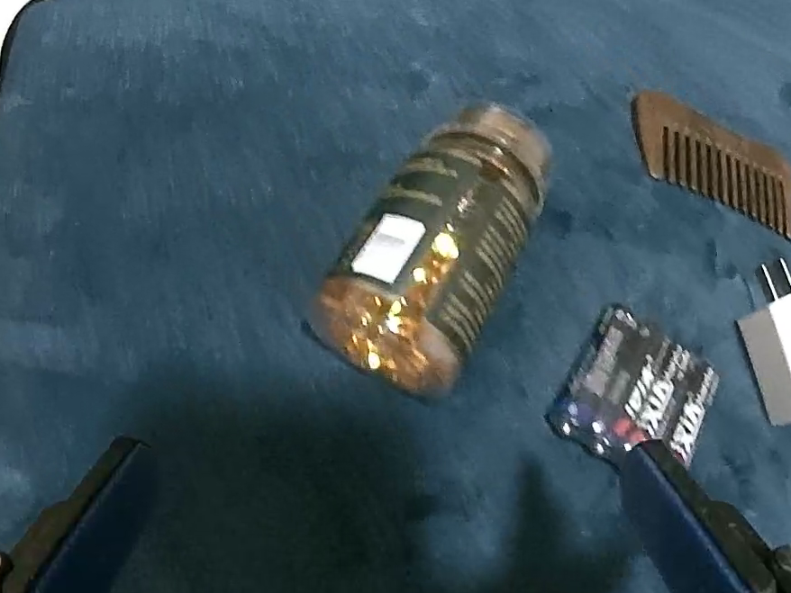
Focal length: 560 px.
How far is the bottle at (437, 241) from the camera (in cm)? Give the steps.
Actual span ≈ 4.2 cm
Edges: (373, 206), (508, 279)
Span in pixels = √((508 − 373)² + (279 − 206)²) = 153 px
Distance = focal length × actual span ÷ span in pixels = 560 × 4.2 ÷ 153 = 15.4 cm
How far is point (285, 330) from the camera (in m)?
0.17
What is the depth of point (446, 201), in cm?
14.7
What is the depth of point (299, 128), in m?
0.20
